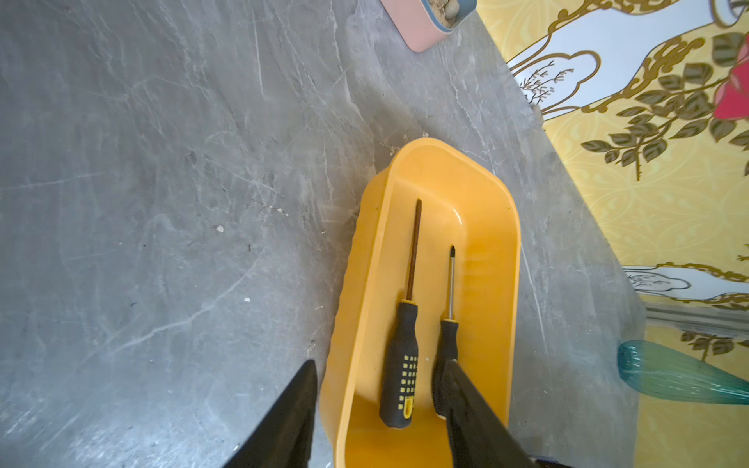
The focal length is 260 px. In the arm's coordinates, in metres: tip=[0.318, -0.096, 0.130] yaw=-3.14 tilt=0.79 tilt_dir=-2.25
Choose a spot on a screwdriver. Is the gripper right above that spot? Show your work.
Screwdriver: at (402, 353)
Spot straight below the gripper: (288, 314)
Gap right in the picture ≈ 0.095 m
Gap up in the picture ≈ -0.038 m
Picture right, in the arm's axes = (cos(yaw), sin(yaw)) = (cos(-3.14), sin(-3.14)) = (-1.000, -0.002)
Picture up, in the arm's axes = (-sin(yaw), cos(yaw)) = (0.002, -1.000)
Move = gap right · picture right + gap up · picture up = 0.095 · (-1.000, -0.002) + (-0.038) · (0.002, -1.000) = (-0.095, 0.038) m
Target = tip + move = (0.318, -0.096) + (-0.095, 0.038) = (0.223, -0.058) m
Distance to move = √((-0.095)² + 0.038²) = 0.102 m
Lined up (within 0.02 m)? 0.102 ≥ 0.02, so no
